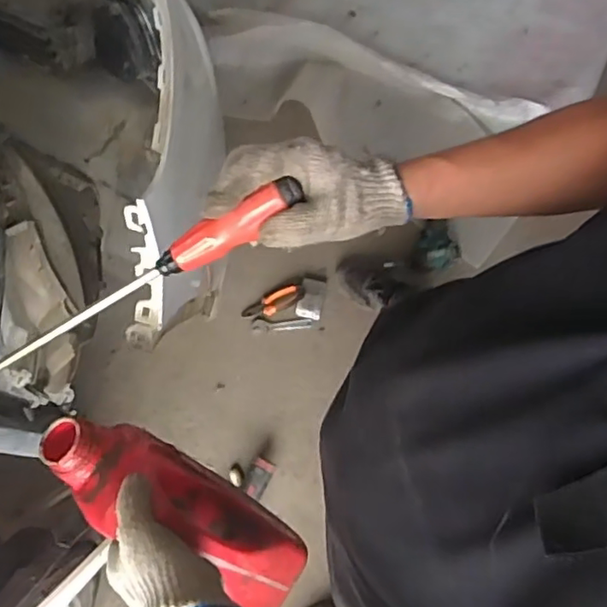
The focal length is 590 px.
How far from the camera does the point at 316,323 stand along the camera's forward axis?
1.412m

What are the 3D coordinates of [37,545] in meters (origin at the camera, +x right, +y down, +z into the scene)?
(-0.381, 0.347, 0.825)

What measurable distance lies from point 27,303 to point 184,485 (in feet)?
0.955

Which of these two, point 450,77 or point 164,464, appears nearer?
point 164,464

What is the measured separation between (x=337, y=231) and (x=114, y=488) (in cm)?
29.8

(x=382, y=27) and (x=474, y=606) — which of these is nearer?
(x=474, y=606)

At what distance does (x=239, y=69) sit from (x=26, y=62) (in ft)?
1.720

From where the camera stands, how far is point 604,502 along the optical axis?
0.248m

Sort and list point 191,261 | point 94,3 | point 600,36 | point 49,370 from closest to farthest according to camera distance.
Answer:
point 191,261
point 49,370
point 94,3
point 600,36

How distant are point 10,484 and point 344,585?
61.0cm

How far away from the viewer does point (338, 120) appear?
5.059 feet

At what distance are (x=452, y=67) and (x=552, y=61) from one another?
10.41 inches

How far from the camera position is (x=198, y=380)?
1.387 m

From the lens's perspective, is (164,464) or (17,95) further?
(17,95)

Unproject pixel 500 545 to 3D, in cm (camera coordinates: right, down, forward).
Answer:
(9.6, 11.8, 29.3)

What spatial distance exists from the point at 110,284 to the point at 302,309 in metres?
0.444

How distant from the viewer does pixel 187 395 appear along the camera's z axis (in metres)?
1.376

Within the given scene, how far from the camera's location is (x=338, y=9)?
5.329ft

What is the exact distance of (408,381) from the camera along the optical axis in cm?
37.2

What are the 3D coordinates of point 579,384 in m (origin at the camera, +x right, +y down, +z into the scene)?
(0.126, 0.037, 0.278)

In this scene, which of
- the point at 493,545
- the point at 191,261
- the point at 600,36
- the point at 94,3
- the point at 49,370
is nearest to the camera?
the point at 493,545

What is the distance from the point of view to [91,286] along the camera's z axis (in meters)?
0.780

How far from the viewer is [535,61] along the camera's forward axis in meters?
1.636
